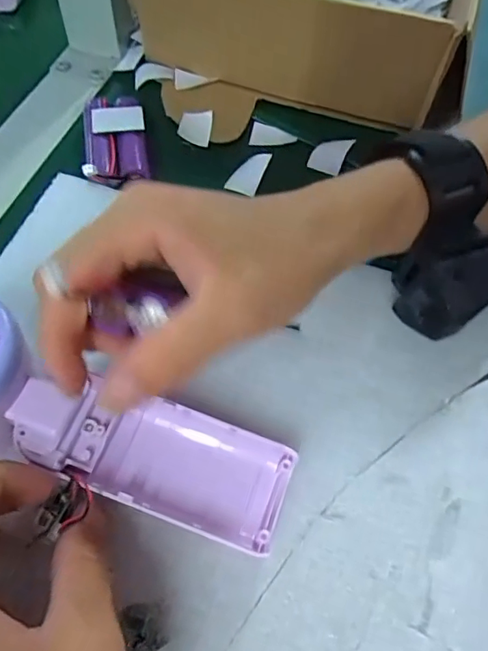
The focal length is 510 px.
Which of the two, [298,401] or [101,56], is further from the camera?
[101,56]

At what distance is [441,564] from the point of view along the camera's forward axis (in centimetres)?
20.5

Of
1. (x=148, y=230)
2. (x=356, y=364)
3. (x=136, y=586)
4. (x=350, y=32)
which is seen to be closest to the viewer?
(x=148, y=230)

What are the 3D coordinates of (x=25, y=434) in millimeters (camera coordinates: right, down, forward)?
(-83, 42, 195)

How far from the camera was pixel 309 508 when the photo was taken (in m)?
0.216

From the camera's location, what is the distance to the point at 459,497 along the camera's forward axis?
0.219 meters

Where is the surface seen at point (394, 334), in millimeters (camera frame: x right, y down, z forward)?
(76, 4, 260)

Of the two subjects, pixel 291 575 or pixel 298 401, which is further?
pixel 298 401

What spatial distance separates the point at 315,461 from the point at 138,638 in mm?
98

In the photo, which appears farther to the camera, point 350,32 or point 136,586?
point 350,32

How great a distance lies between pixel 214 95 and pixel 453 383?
0.792 feet

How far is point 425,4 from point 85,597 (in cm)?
43.9

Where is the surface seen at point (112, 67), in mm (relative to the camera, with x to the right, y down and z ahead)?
(-95, -187, 371)

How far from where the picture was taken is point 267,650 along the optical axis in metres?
0.189

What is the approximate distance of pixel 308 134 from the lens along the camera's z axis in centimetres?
33.9

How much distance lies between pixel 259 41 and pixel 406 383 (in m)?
0.225

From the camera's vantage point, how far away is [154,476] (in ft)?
0.675

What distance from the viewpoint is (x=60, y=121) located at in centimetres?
33.5

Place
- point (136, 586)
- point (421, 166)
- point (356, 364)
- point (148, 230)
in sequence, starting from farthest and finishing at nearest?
point (356, 364) → point (421, 166) → point (136, 586) → point (148, 230)

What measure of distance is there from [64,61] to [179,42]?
8.8 centimetres

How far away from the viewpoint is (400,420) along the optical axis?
23.7cm

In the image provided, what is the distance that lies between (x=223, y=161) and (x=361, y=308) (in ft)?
0.439

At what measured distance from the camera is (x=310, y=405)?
237 mm
